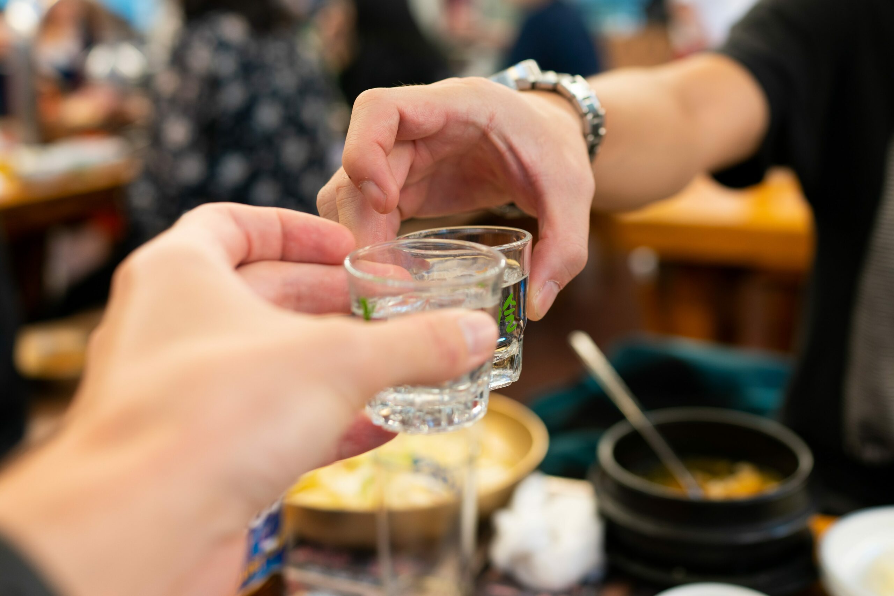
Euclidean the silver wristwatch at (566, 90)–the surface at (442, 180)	3.5 in
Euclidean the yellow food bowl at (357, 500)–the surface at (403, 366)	10.4 in
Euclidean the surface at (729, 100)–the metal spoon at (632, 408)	8.8 in
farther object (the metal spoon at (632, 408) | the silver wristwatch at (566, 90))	The metal spoon
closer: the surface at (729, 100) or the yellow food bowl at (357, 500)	The yellow food bowl at (357, 500)
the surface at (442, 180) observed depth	21.5 in
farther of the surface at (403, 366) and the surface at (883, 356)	The surface at (883, 356)
